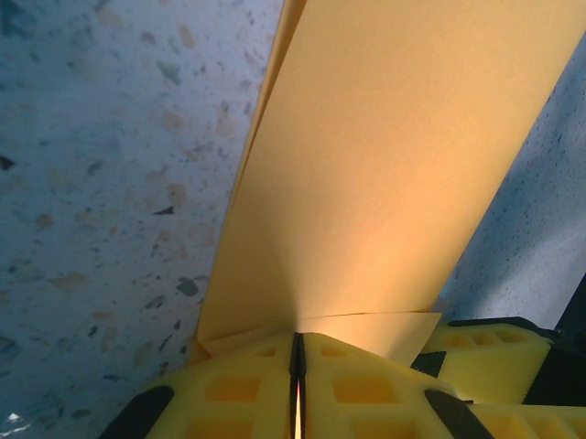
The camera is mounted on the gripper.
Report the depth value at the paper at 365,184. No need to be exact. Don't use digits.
Eight centimetres

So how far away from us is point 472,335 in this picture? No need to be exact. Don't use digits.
Fifteen centimetres

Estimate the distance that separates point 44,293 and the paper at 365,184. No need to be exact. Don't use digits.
Six centimetres

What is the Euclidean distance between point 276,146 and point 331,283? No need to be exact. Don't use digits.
Four centimetres

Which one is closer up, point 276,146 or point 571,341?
Point 276,146

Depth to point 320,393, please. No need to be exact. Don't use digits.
Six centimetres

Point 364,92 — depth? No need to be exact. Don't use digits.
Seven centimetres

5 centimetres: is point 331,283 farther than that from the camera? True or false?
True

